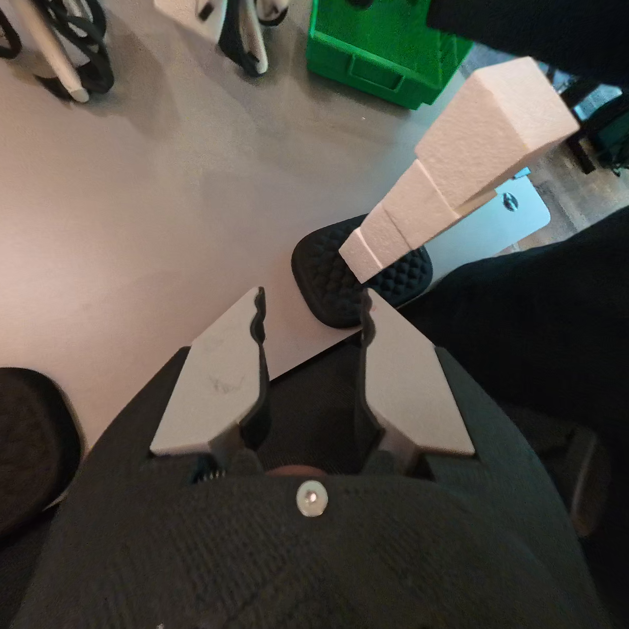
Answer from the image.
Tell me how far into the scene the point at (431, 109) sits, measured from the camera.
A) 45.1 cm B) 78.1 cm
A)
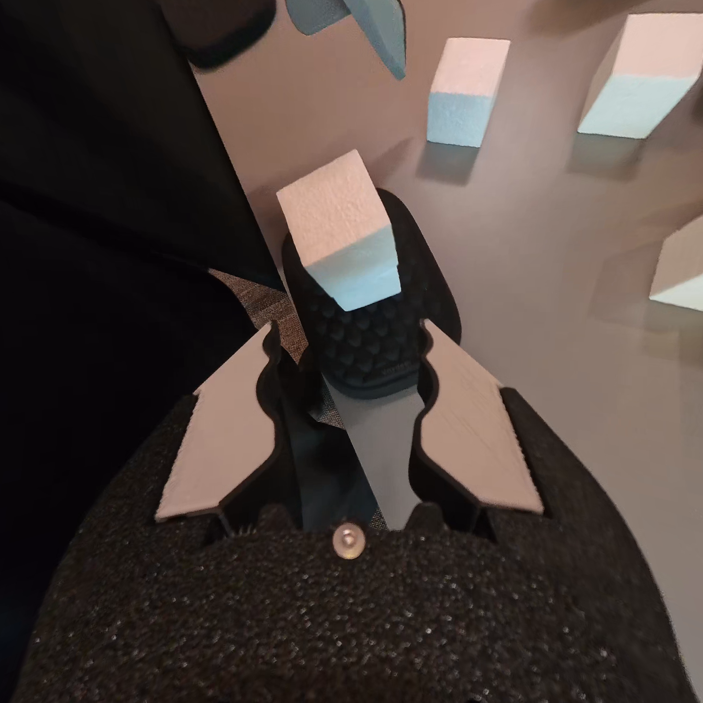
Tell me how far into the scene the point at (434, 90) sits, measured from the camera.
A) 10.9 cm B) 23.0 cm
B)
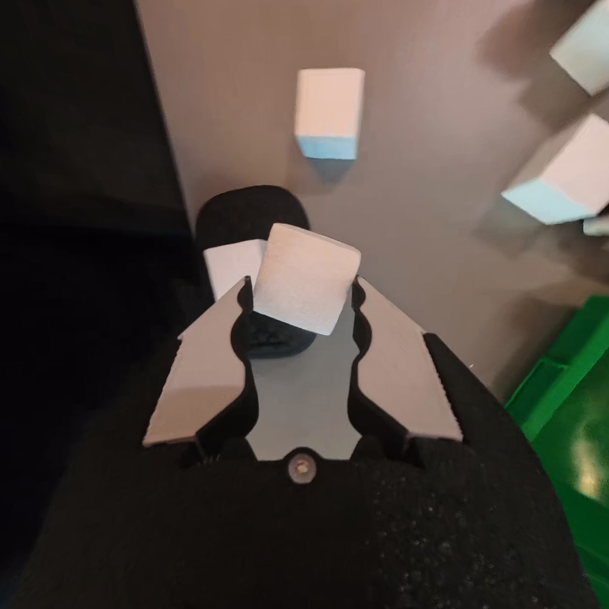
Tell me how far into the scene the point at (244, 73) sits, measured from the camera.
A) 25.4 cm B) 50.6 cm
A)
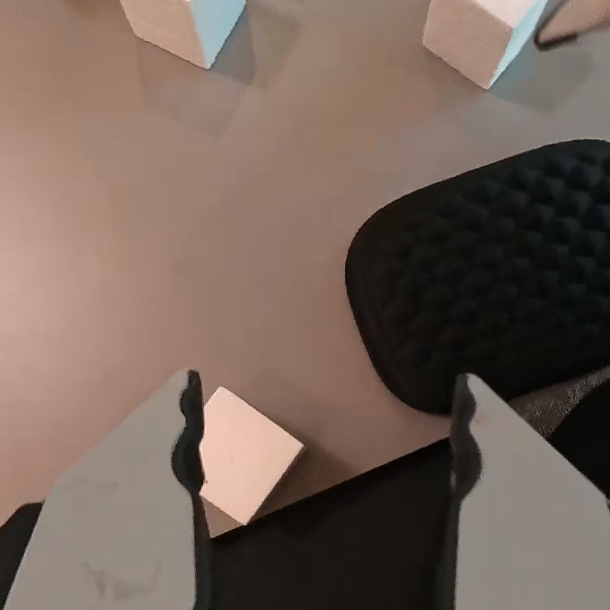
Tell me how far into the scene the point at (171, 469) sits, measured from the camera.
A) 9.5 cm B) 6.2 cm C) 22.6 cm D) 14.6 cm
A)
